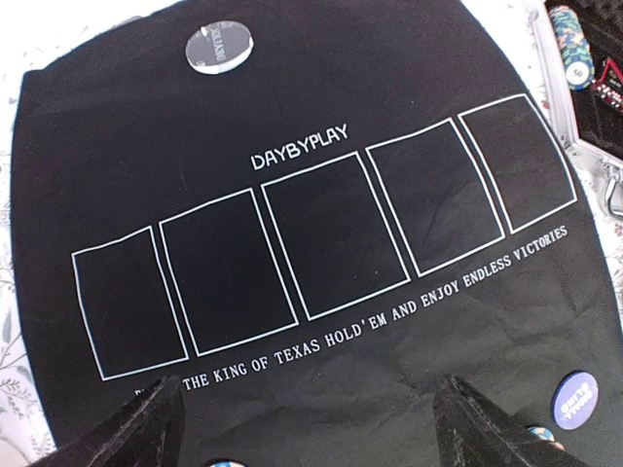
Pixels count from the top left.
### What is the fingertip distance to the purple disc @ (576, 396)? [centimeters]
The gap is 23.1 centimeters.

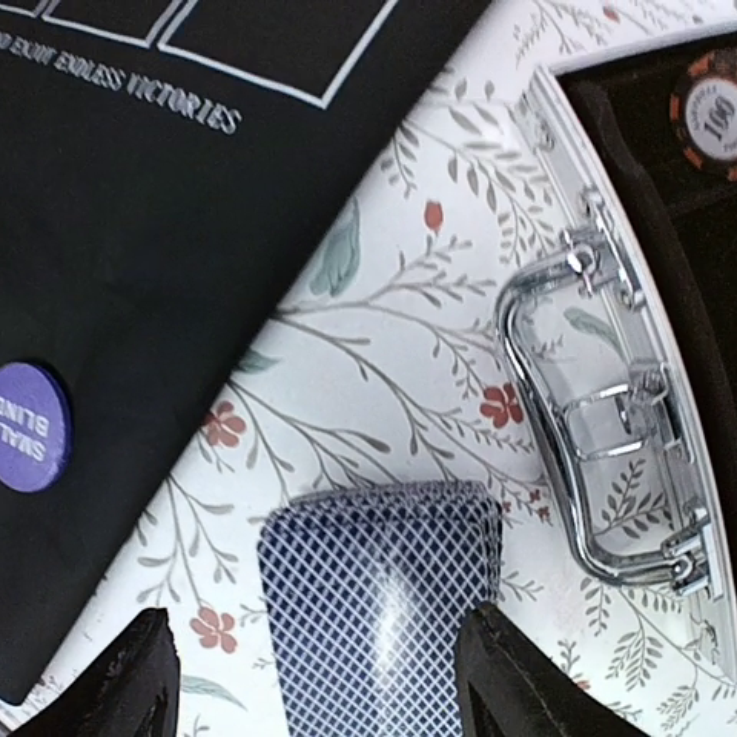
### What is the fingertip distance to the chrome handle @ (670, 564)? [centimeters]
The gap is 10.8 centimeters.

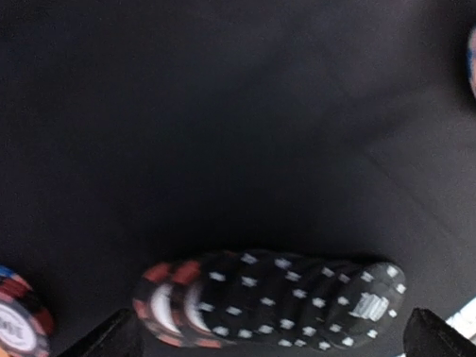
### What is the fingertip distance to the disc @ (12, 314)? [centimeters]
The gap is 10.5 centimeters.

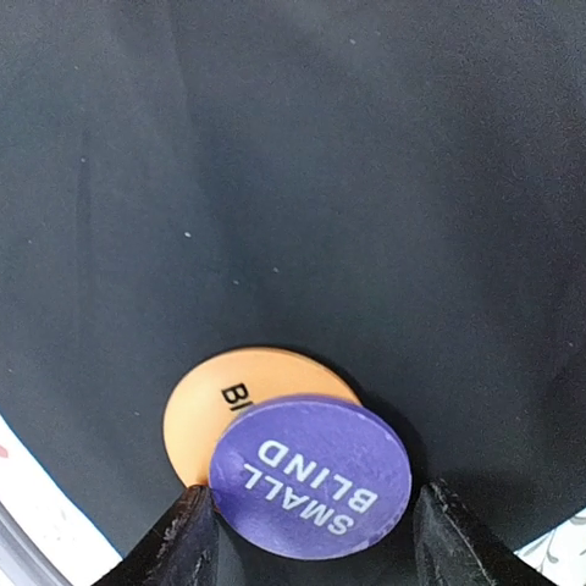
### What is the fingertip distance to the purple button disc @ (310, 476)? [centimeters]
The gap is 1.7 centimeters.

